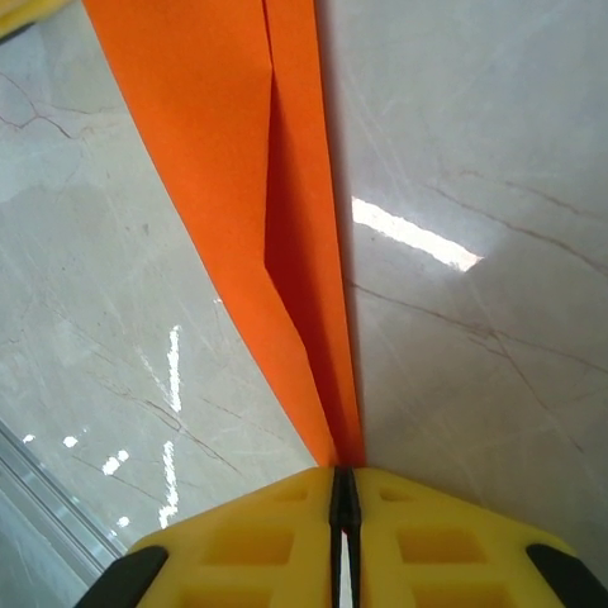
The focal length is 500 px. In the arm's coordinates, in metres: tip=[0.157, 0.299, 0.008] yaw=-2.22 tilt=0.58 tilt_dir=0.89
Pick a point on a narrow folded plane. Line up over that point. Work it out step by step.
Narrow folded plane: pixel (269, 215)
Going straight down, the gripper lands at: (351, 487)
Error right in the picture ≈ -0.013 m
Error up in the picture ≈ 0.052 m
Picture right, in the arm's axes = (cos(yaw), sin(yaw)) = (cos(-2.22), sin(-2.22)) = (-0.605, -0.797)
Picture up, in the arm's axes = (-sin(yaw), cos(yaw)) = (0.797, -0.605)
Move = error right * picture right + error up * picture up = -0.013 * (-0.605, -0.797) + 0.052 * (0.797, -0.605) = (0.049, -0.021) m
Goal = tip + move = (0.157, 0.299) + (0.049, -0.021) = (0.206, 0.278) m
Length of the move = sqrt(0.049^2 + (-0.021)^2) = 0.053 m
Lined up before moving (within 0.02 m)? 0.053 >= 0.02, so no
